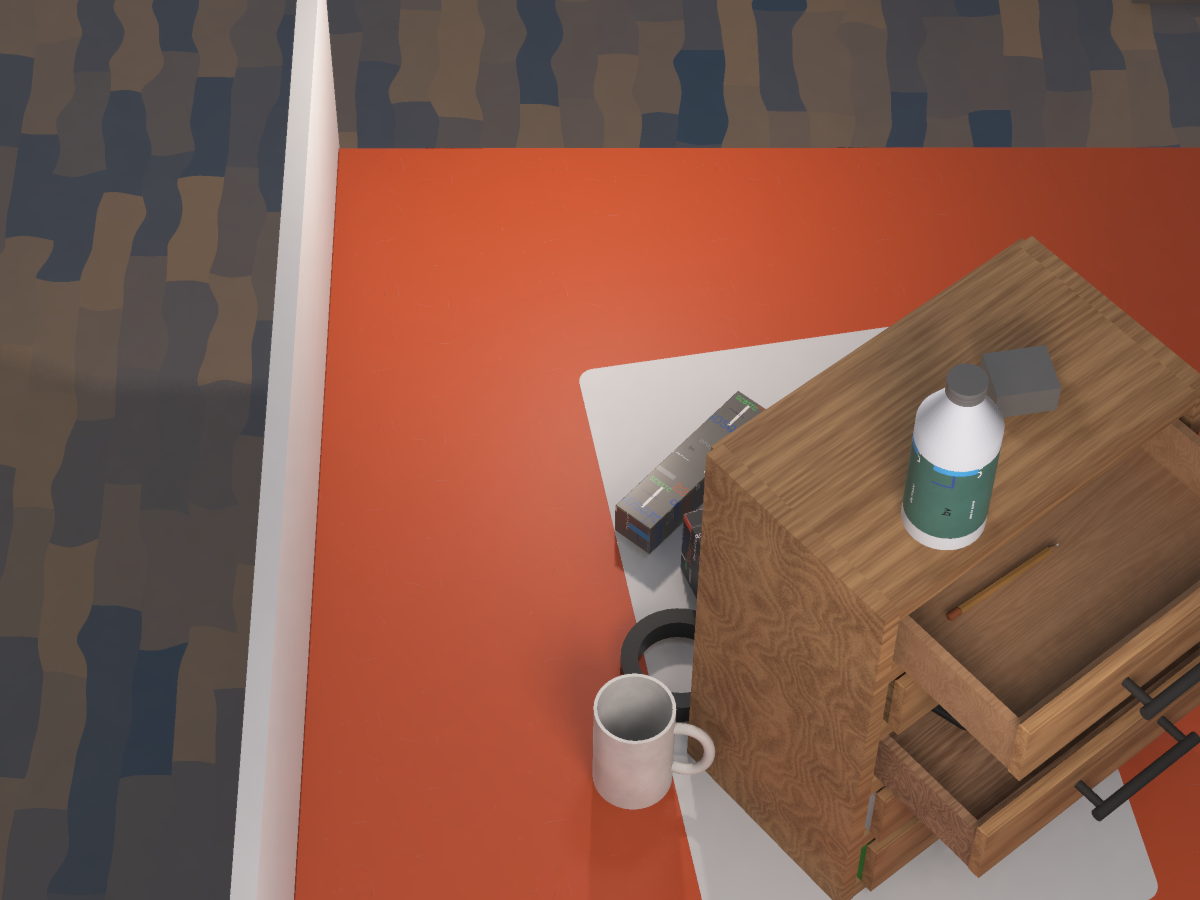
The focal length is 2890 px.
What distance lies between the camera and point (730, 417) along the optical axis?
2.769 meters

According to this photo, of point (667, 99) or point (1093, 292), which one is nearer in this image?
point (1093, 292)

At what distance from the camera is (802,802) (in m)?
2.443

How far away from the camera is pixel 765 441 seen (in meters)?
2.245

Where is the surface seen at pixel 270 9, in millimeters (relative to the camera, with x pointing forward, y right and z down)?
(4012, -457, -611)

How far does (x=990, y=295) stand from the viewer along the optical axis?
7.669 feet

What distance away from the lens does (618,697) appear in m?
2.529

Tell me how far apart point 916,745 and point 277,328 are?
662 millimetres

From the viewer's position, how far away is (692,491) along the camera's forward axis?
2719 mm

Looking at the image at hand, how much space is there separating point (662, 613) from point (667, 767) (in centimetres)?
17.8

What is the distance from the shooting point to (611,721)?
8.379 ft

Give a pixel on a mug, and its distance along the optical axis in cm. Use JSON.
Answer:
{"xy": [646, 758], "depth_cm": 248.8}

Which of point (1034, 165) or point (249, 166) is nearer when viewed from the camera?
point (1034, 165)

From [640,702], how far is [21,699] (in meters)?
1.056

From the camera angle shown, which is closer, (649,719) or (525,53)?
(649,719)

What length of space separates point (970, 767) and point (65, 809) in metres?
1.265

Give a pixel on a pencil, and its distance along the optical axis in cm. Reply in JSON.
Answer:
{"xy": [1000, 583], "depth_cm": 225.9}

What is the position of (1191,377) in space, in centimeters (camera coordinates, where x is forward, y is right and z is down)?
(228.8, 46.8, -5.7)

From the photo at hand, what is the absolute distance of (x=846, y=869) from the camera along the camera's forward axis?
2.444 metres
